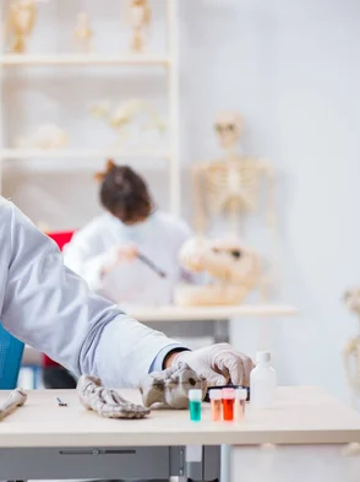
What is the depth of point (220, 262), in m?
5.324
